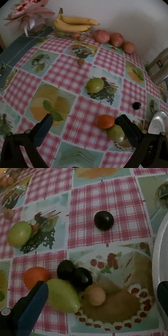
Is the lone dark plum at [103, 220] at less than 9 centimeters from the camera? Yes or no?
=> no
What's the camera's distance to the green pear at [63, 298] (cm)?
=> 15.7
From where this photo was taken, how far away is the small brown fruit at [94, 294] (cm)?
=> 15.6
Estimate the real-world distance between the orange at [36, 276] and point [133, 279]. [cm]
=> 12.5
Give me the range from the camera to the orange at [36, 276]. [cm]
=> 17.8
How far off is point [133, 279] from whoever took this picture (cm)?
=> 16.5
